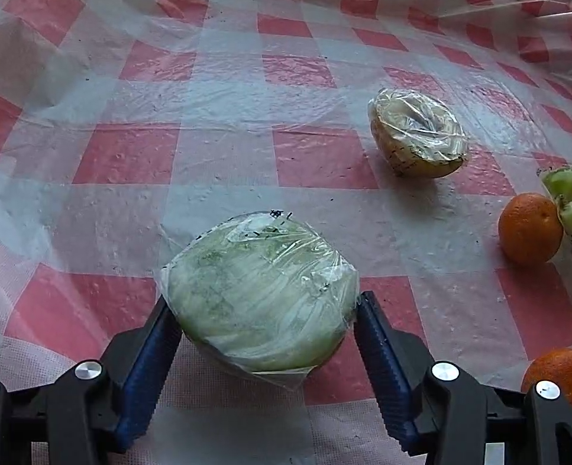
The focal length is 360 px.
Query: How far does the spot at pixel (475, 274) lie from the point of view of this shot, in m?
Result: Approximately 0.174 metres.
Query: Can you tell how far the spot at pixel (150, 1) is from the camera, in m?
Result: It's 0.278 metres away.
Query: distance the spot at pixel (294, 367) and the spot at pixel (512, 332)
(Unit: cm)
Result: ~12.9 centimetres
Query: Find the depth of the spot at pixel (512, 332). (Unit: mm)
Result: That's 154 millimetres.
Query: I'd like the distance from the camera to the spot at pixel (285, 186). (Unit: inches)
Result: It's about 7.6 inches away.
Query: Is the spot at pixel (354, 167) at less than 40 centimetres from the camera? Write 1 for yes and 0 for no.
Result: 1
